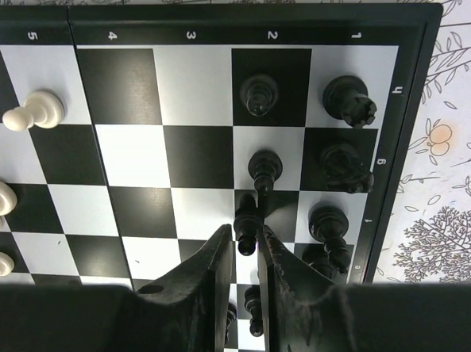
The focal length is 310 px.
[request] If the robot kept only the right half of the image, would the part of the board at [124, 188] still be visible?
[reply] no
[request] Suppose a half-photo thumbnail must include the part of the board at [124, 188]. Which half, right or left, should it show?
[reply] left
